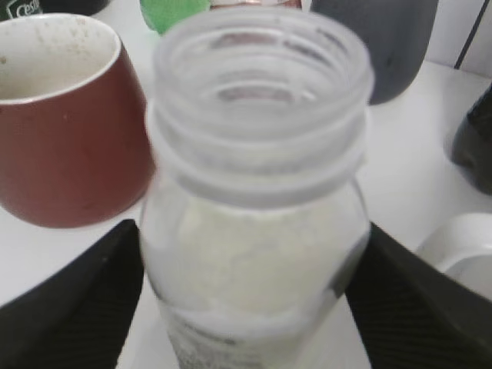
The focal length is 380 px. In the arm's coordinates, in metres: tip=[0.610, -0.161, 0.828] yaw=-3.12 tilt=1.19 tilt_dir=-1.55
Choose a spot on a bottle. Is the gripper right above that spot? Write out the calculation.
Bottle: pixel (161, 14)
Going straight down, the gripper lands at: (242, 328)
Offset right in the image ≈ -0.065 m
Offset up in the image ≈ 0.260 m
Image right, in the arm's axes = (cos(yaw), sin(yaw)) = (cos(-3.12), sin(-3.12)) = (-1.000, -0.022)
Image up, in the arm's axes = (-sin(yaw), cos(yaw)) = (0.022, -1.000)
Move = offset right × image right + offset up × image up = -0.065 × (-1.000, -0.022) + 0.260 × (0.022, -1.000) = (0.071, -0.259) m
New position = tip + move = (0.610, -0.161) + (0.071, -0.259) = (0.681, -0.420) m
Distance to move = √(0.071² + (-0.259)²) = 0.269 m
Lined up (within 0.02 m)? 0.269 ≥ 0.02, so no
